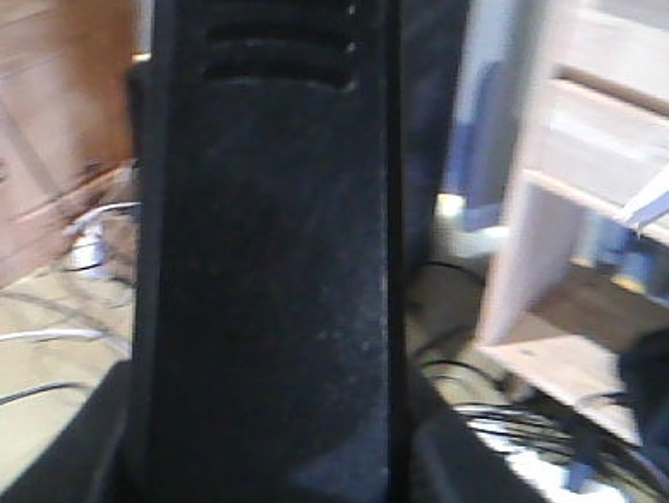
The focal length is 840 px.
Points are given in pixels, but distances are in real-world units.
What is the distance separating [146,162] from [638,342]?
1.26 metres

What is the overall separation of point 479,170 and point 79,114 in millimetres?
776

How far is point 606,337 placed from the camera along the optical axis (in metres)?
1.41

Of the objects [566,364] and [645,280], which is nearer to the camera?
[566,364]

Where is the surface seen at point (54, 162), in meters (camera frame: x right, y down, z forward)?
(-0.525, -0.167, 1.537)

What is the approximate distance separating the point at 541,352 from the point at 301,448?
1336 mm

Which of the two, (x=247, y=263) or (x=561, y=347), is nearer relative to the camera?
(x=247, y=263)

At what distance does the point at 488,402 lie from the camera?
1416mm

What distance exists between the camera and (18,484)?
0.277 feet

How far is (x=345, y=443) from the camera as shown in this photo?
0.10 m

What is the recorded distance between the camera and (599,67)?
3.427 feet

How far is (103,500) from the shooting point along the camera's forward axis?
9.6cm

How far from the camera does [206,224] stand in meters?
0.10

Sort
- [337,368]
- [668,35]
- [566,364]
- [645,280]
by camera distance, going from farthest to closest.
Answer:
[645,280]
[566,364]
[668,35]
[337,368]

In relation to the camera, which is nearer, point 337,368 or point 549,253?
point 337,368

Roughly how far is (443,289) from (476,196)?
0.22 metres

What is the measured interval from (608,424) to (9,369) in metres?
0.95

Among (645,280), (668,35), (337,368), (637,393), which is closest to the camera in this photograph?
(337,368)

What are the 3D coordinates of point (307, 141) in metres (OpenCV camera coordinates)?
(-0.003, -0.014, 0.109)

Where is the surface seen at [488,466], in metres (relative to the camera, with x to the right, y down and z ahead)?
(0.016, 0.023, 0.094)

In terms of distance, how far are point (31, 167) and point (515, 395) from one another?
93.9 centimetres

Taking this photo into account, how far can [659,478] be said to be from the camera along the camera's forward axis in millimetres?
1291

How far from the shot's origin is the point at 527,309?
1.45m
